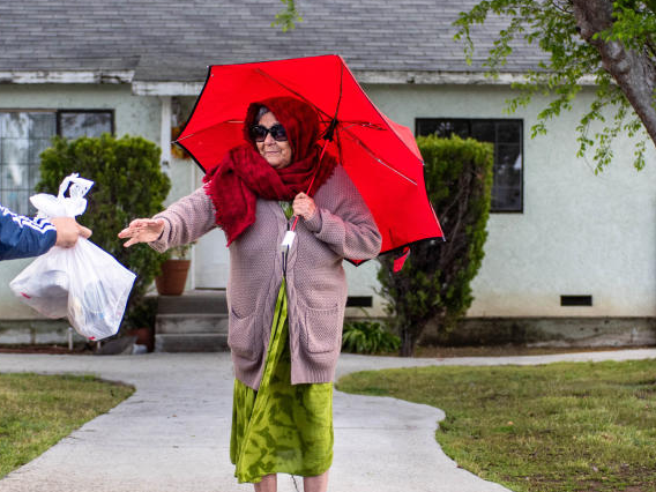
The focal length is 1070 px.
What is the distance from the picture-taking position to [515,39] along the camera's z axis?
14930 millimetres

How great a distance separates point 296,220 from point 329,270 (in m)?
0.25

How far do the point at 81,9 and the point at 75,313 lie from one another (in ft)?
39.7

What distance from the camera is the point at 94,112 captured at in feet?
44.8

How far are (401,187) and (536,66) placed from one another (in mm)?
9882

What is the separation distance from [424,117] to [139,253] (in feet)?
14.3

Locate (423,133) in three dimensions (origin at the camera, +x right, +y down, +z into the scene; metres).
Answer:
(1.27, -1.50, 14.30)

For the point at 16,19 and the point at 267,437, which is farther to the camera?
the point at 16,19

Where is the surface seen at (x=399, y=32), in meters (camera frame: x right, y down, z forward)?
(0.97, -2.93, 14.72)

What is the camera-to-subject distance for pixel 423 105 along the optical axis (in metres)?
14.2

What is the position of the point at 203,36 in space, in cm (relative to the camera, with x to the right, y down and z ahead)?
(-167, -282, 1427)

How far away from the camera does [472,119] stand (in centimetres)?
1427

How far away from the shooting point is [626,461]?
252 inches

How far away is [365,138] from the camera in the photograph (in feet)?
14.8

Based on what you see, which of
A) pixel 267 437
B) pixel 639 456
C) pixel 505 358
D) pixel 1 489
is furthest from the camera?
pixel 505 358

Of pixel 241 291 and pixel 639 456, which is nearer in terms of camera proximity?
pixel 241 291

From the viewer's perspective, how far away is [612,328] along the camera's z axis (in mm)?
14429

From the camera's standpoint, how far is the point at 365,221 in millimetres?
4409

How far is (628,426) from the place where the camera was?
739 cm

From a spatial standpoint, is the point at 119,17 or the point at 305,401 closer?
the point at 305,401

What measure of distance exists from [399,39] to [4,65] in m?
5.20

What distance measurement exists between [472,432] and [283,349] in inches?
138

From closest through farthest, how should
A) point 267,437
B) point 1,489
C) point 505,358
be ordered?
point 267,437
point 1,489
point 505,358
